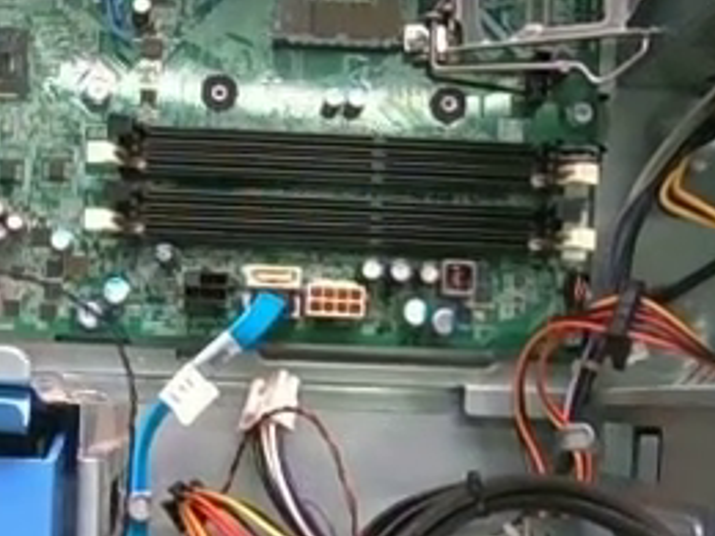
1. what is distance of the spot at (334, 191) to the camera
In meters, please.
That's 0.359 m.
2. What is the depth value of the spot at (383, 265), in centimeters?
Estimated at 35.9 cm.
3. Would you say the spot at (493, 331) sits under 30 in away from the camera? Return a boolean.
true
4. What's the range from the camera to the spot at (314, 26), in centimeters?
Roughly 36.6 cm.
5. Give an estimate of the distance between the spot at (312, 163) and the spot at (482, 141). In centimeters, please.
That's roughly 5.5 cm.
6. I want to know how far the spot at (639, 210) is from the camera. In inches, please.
The camera is 14.3 in from the spot at (639, 210).
